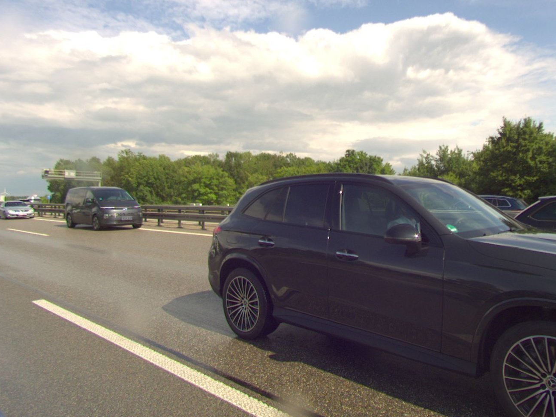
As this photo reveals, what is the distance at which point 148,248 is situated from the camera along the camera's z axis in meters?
12.9

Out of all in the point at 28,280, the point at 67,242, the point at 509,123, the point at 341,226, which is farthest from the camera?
the point at 509,123

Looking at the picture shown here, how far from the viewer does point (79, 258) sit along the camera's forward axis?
1096 cm

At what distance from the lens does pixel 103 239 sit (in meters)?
15.9

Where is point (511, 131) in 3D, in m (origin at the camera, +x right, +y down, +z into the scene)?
(18.95, -6.02, 32.76)

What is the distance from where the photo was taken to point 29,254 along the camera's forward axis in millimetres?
12147

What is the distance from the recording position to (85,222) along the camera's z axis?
806 inches

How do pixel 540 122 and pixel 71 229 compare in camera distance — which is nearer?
pixel 71 229

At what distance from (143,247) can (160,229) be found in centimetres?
783

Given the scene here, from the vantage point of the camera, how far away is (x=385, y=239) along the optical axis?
14.7 feet

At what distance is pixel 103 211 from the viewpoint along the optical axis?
64.5 feet

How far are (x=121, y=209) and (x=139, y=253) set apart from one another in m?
9.25

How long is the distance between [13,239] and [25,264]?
8092 mm

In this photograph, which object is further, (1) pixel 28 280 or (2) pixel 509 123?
(2) pixel 509 123

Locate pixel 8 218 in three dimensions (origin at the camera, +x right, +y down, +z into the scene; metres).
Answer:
(-18.81, 0.66, 32.25)

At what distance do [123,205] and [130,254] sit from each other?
381 inches

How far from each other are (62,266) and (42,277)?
4.20 ft

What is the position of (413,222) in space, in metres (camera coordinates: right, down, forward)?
(1.06, 0.10, 3.25)

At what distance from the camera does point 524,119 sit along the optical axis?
105 ft

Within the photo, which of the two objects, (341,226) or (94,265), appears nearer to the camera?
(341,226)

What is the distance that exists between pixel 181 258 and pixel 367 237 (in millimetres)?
6935

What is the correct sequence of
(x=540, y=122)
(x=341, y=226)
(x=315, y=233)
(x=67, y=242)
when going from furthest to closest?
(x=540, y=122)
(x=67, y=242)
(x=341, y=226)
(x=315, y=233)

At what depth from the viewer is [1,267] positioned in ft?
32.3
